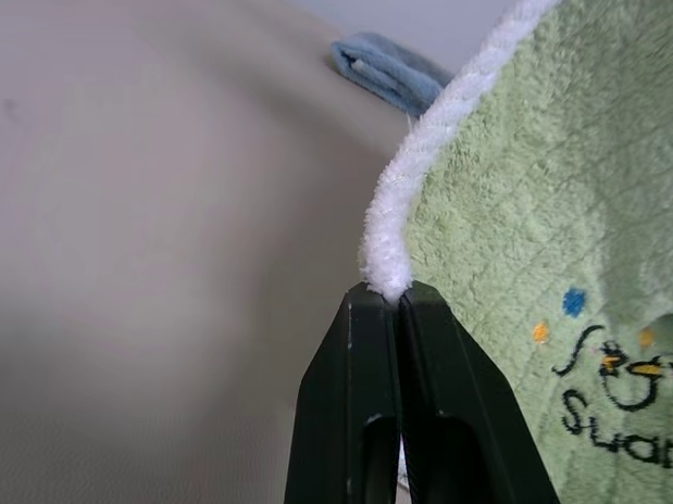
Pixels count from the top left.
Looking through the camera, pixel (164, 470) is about 9.2 centimeters away.
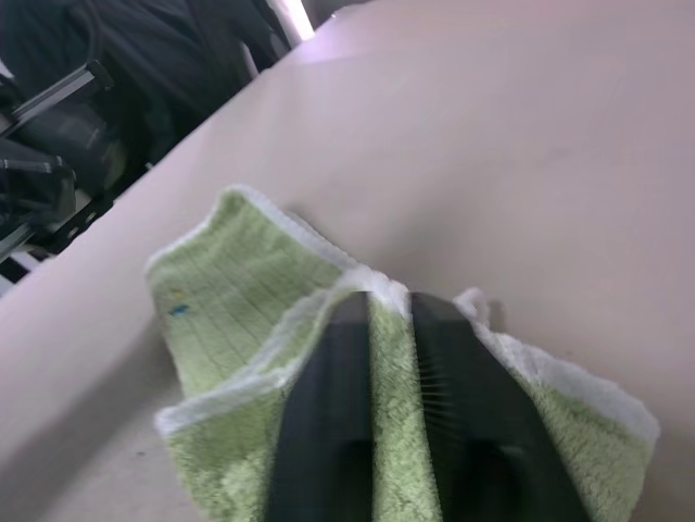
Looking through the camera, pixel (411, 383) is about 8.9 centimeters away.
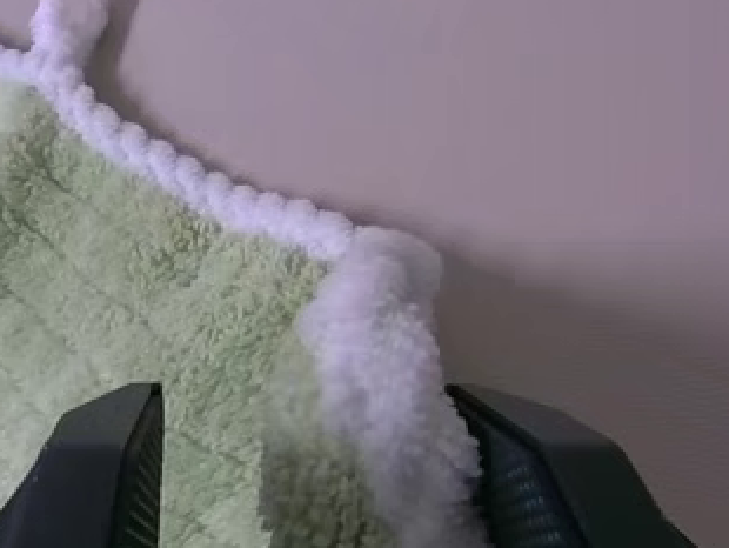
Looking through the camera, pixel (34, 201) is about 18.6 centimeters away.
